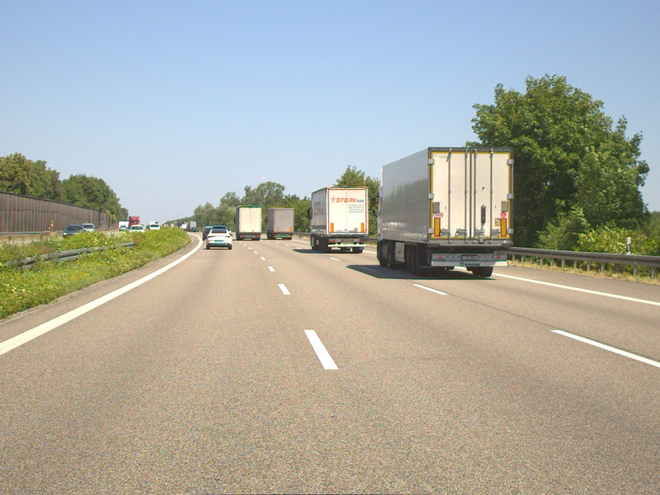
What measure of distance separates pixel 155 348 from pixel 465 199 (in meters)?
25.0

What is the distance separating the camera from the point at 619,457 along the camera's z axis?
946 cm

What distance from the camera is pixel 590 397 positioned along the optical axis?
1292 centimetres

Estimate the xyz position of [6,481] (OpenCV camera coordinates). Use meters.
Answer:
(-1.93, 1.39, 8.43)

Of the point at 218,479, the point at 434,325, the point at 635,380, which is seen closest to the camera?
the point at 218,479

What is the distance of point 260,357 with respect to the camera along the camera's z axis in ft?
54.5

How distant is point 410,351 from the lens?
57.5ft

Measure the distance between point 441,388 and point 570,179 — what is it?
5625 cm

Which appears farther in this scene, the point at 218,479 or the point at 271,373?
the point at 271,373

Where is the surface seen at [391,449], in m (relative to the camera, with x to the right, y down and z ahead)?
(0.42, 1.38, 9.74)

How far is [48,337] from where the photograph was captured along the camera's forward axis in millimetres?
19209

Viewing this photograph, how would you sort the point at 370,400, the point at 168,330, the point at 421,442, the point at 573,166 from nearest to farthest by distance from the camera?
the point at 421,442, the point at 370,400, the point at 168,330, the point at 573,166

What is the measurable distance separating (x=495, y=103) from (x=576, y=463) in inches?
2630

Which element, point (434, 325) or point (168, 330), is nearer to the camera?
point (168, 330)

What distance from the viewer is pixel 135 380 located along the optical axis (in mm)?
13959

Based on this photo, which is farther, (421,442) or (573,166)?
(573,166)

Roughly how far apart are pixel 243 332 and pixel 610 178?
135ft

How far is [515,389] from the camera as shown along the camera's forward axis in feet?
44.1

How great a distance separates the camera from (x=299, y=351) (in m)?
17.4

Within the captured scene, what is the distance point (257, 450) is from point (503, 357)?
25.2ft

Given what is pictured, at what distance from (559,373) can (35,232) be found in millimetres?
24908

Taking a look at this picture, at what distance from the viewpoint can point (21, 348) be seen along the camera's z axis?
687 inches

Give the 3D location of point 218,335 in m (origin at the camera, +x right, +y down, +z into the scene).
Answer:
(-1.55, 1.22, 19.62)
